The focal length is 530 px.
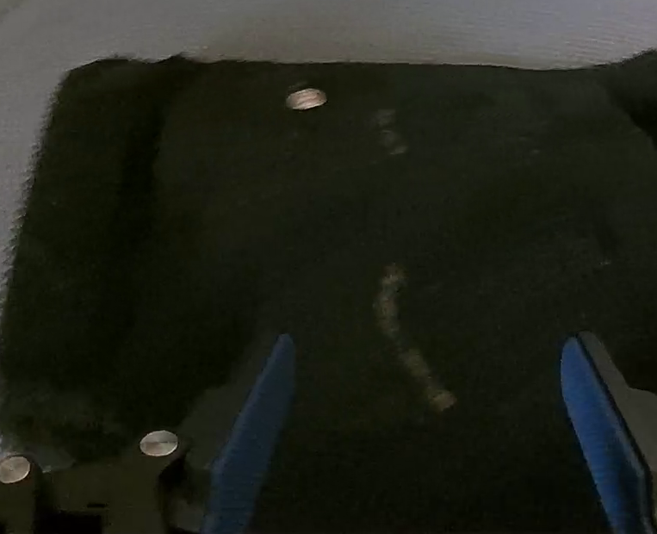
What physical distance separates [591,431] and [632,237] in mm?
131

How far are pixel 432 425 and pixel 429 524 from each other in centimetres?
3.2

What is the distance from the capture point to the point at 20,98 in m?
0.251

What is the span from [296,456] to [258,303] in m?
0.052

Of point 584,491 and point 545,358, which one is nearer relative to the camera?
point 584,491

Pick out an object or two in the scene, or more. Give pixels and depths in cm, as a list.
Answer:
- button (301,98): 21.5 cm

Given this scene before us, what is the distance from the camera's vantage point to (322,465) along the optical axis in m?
0.155

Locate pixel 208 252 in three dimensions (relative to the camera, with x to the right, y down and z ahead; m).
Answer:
(-0.042, -0.004, 0.185)

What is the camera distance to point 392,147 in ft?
0.667

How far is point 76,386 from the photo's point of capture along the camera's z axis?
0.546 ft

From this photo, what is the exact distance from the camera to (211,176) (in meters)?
0.197

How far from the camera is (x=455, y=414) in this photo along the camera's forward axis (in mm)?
160

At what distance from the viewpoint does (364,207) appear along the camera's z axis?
0.192 metres

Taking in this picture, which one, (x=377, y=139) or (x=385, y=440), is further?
(x=377, y=139)

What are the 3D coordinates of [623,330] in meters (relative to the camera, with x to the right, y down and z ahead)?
(0.106, 0.026, 0.172)

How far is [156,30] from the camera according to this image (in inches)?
10.51

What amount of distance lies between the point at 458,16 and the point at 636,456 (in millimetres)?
255

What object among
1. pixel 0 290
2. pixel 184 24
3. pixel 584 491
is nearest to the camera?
pixel 584 491
